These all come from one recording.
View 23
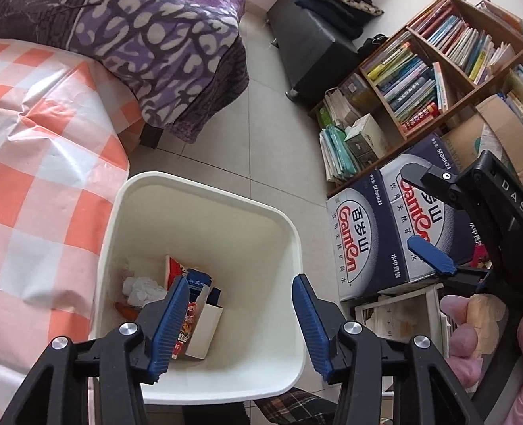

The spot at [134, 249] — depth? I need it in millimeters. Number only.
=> 381
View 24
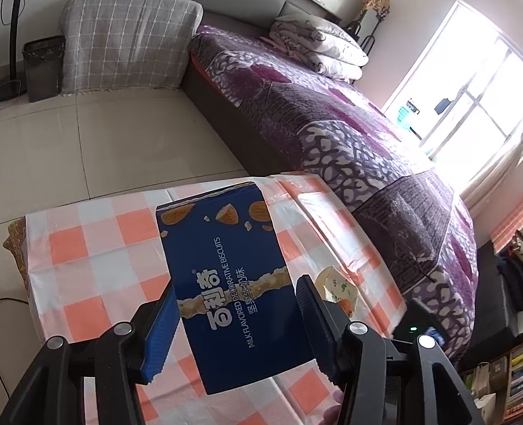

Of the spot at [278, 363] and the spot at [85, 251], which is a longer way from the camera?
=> spot at [85, 251]
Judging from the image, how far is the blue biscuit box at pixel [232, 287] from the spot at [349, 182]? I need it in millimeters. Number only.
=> 599
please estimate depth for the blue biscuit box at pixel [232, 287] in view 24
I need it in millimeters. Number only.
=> 104
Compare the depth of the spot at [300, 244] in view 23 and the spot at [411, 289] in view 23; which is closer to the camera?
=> spot at [300, 244] in view 23
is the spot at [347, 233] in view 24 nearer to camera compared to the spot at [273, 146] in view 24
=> Yes
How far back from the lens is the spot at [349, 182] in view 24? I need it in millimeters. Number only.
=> 635
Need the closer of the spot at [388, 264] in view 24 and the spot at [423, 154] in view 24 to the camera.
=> spot at [388, 264] in view 24
